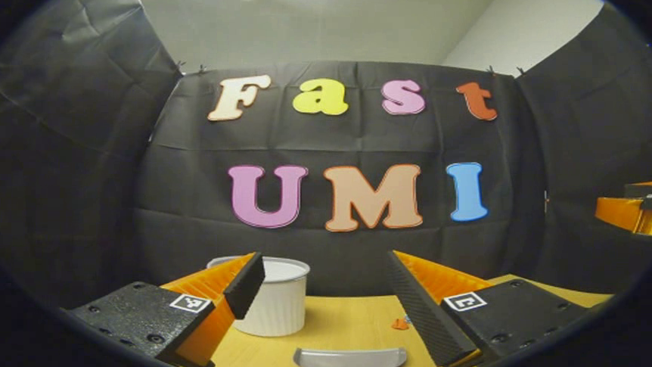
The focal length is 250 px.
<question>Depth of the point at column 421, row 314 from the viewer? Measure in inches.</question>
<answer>3.4 in</answer>
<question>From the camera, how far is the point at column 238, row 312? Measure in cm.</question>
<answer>10.2 cm</answer>
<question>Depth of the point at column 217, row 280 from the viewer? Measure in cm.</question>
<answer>10.8 cm</answer>
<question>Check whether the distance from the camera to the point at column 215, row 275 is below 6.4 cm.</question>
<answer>No</answer>
